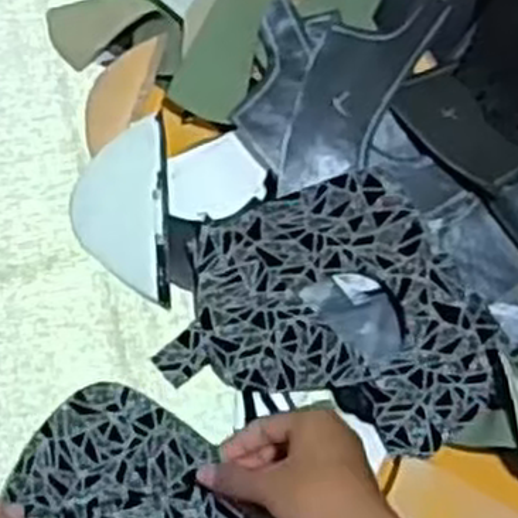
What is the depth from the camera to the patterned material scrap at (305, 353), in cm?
65.4
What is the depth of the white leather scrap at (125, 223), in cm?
69.1
